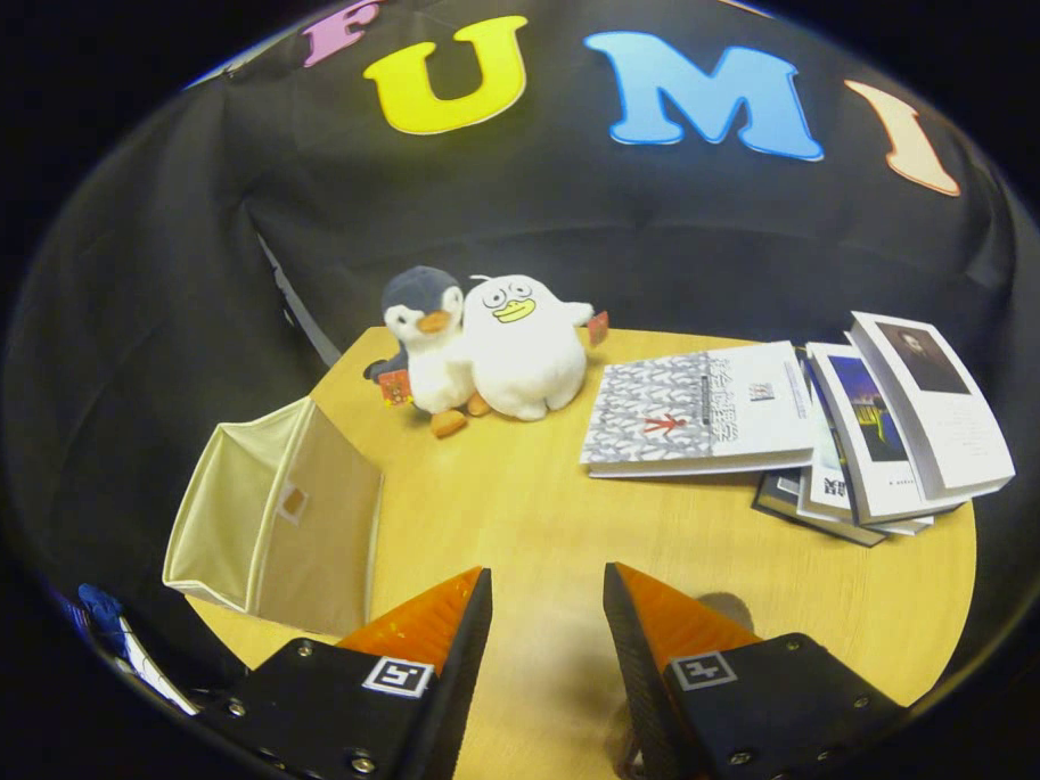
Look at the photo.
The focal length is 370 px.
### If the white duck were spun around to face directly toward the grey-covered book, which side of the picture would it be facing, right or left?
Right

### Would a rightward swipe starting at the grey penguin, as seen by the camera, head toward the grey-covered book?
Yes

